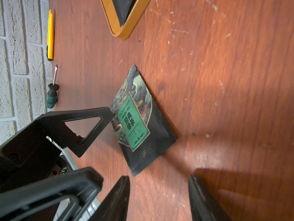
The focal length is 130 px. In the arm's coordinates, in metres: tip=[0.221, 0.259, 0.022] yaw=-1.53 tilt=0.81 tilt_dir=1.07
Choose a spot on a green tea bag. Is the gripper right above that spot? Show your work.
Green tea bag: at (139, 122)
Where the gripper would land: (173, 173)
Gap right in the picture ≈ -0.044 m
Gap up in the picture ≈ 0.037 m
Picture right, in the arm's axes = (cos(yaw), sin(yaw)) = (cos(-1.53), sin(-1.53)) = (0.041, -0.999)
Picture up, in the arm's axes = (-sin(yaw), cos(yaw)) = (0.999, 0.041)
Move = gap right * picture right + gap up * picture up = -0.044 * (0.041, -0.999) + 0.037 * (0.999, 0.041) = (0.035, 0.045) m
Goal = tip + move = (0.221, 0.259) + (0.035, 0.045) = (0.256, 0.304) m
Length of the move = sqrt(0.035^2 + 0.045^2) = 0.057 m
Lined up (within 0.02 m)? 0.057 >= 0.02, so no
